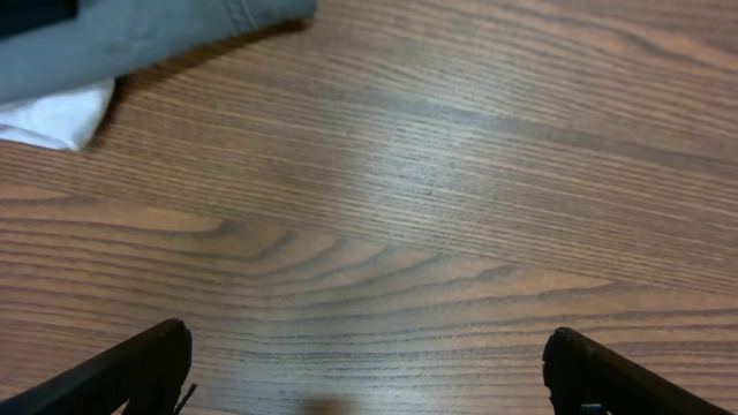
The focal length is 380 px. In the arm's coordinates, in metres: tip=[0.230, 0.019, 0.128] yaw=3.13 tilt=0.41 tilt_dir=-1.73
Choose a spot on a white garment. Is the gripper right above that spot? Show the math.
White garment: pixel (52, 121)
Going straight down, the gripper lands at: (354, 251)
Gap right in the image ≈ -0.153 m
Gap up in the image ≈ 0.071 m
Image right, in the arm's axes = (cos(yaw), sin(yaw)) = (cos(3.13), sin(3.13)) = (-1.000, 0.012)
Image up, in the arm's axes = (-sin(yaw), cos(yaw)) = (-0.012, -1.000)
Move = gap right × image right + gap up × image up = -0.153 × (-1.000, 0.012) + 0.071 × (-0.012, -1.000) = (0.152, -0.073) m
Goal = tip + move = (0.230, 0.019) + (0.152, -0.073) = (0.382, -0.054) m
Distance to move = √(0.152² + (-0.073)²) = 0.169 m
Lined up (within 0.02 m)? 0.169 ≥ 0.02, so no
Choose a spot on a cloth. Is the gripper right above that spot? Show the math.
Cloth: pixel (127, 34)
Going straight down, the gripper lands at: (354, 251)
Gap right in the image ≈ -0.108 m
Gap up in the image ≈ 0.110 m
Image right, in the arm's axes = (cos(yaw), sin(yaw)) = (cos(3.13), sin(3.13)) = (-1.000, 0.012)
Image up, in the arm's axes = (-sin(yaw), cos(yaw)) = (-0.012, -1.000)
Move = gap right × image right + gap up × image up = -0.108 × (-1.000, 0.012) + 0.110 × (-0.012, -1.000) = (0.107, -0.111) m
Goal = tip + move = (0.230, 0.019) + (0.107, -0.111) = (0.337, -0.092) m
Distance to move = √(0.107² + (-0.111)²) = 0.154 m
Lined up (within 0.02 m)? 0.154 ≥ 0.02, so no
